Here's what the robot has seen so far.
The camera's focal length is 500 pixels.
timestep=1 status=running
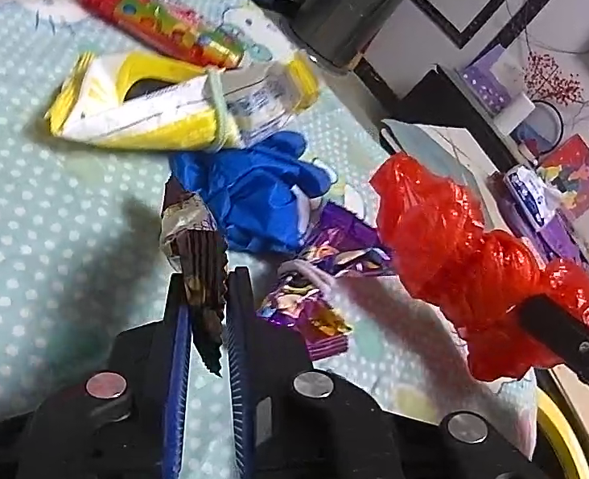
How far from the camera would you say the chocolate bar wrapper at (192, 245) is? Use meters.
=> 0.116
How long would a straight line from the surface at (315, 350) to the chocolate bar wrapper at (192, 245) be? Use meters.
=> 0.087
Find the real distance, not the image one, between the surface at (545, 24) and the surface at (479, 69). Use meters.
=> 0.416
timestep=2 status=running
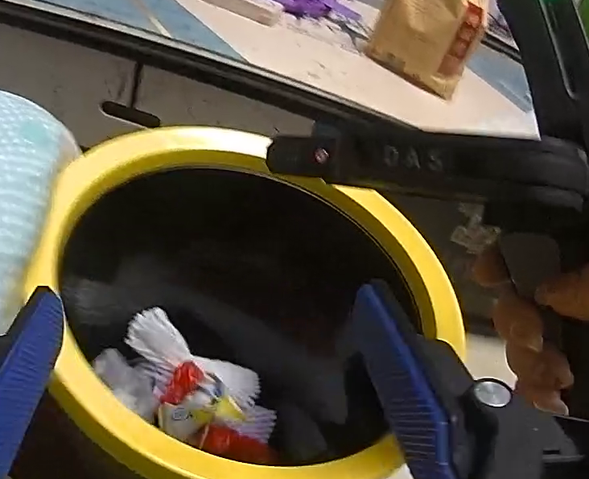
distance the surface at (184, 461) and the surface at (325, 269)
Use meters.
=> 0.238
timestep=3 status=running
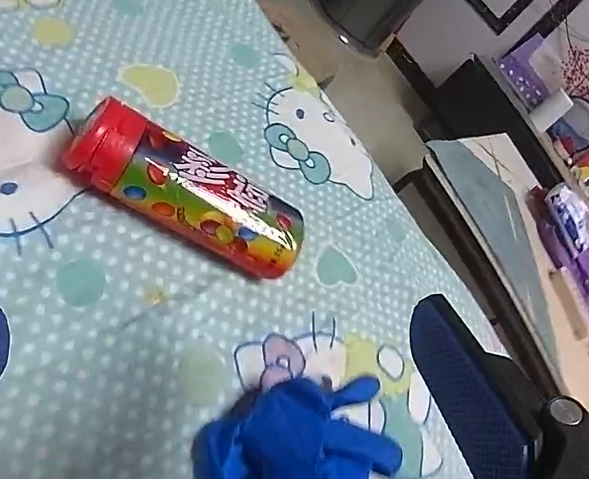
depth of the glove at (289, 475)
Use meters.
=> 0.152
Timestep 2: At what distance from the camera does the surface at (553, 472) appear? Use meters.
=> 0.074
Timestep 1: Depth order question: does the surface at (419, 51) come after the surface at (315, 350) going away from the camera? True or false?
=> true
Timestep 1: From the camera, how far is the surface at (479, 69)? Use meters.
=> 2.149
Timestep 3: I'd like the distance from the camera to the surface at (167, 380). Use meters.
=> 0.160
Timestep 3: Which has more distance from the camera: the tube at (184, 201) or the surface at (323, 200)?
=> surface at (323, 200)
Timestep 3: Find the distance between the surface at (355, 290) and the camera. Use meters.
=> 0.255
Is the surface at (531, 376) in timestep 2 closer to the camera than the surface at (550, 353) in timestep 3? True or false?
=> true
